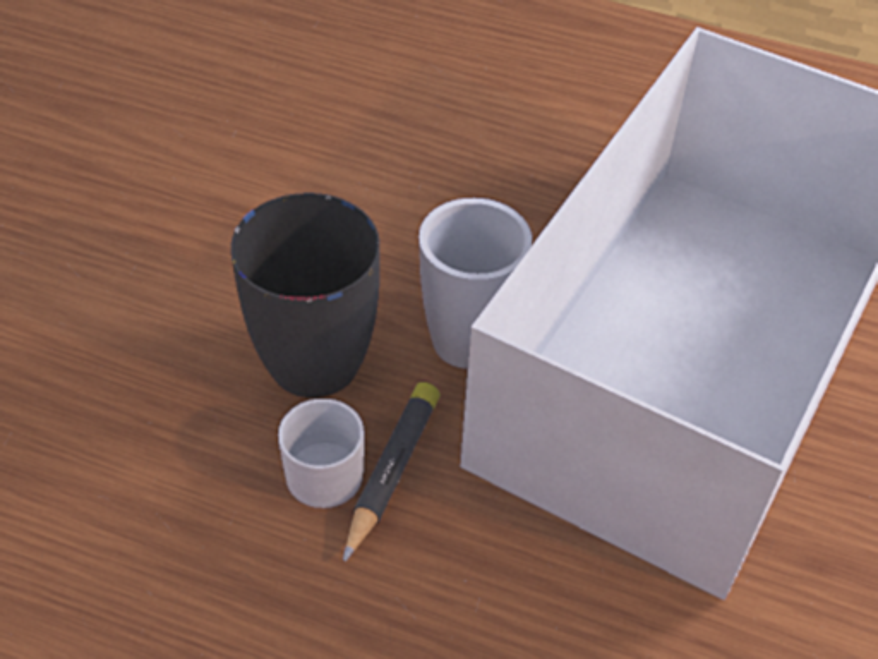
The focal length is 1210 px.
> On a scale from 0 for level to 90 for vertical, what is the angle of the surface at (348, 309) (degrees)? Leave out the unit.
89
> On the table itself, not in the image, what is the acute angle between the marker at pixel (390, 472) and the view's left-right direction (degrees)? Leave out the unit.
69
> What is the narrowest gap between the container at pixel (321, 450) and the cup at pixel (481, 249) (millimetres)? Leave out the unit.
93
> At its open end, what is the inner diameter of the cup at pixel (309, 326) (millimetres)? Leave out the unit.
93
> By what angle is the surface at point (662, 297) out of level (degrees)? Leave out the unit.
0
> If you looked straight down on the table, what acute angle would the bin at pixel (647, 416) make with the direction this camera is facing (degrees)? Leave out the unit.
28
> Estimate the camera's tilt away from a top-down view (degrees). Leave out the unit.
40
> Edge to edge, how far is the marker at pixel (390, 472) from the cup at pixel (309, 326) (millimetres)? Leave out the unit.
41
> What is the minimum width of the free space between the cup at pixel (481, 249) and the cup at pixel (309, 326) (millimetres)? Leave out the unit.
28
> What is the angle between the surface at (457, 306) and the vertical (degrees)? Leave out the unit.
4
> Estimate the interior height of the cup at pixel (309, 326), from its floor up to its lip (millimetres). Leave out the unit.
118
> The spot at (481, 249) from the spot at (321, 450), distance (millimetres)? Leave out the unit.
182
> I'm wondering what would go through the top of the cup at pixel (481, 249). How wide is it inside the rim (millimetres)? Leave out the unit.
66
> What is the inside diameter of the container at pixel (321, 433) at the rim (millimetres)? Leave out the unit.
50
